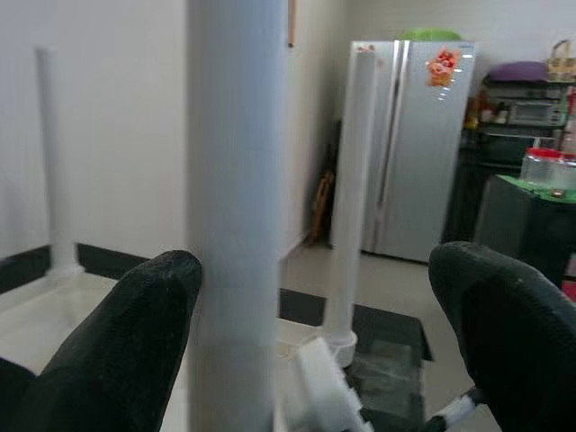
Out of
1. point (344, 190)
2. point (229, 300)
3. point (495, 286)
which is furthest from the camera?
point (344, 190)

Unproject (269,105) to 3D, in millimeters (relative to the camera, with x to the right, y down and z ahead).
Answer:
(-5, -29, 95)

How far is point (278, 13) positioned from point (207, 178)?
0.150ft

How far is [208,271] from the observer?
0.324 feet

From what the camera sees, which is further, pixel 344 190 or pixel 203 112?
pixel 344 190

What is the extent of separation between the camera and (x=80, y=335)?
6.2cm

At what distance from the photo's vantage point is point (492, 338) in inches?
2.84

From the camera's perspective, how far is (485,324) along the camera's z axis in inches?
2.91

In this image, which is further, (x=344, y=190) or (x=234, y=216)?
(x=344, y=190)

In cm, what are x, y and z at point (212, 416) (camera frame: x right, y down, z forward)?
(-2.1, 5.5, 10.1)

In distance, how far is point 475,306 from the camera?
0.251 ft

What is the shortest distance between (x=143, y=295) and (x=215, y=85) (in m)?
0.053

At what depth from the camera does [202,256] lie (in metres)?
0.097

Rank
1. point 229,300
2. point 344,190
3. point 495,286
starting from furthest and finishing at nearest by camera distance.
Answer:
point 344,190
point 229,300
point 495,286

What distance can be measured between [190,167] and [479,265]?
74 mm

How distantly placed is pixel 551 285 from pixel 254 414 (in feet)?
0.269

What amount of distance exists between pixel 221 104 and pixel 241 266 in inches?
1.66

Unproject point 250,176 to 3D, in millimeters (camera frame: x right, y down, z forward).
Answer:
(-10, -10, 95)

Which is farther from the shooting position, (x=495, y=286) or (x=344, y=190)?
(x=344, y=190)

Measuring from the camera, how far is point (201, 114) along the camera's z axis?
0.093 metres

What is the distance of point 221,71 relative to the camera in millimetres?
90

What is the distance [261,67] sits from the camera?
0.301ft
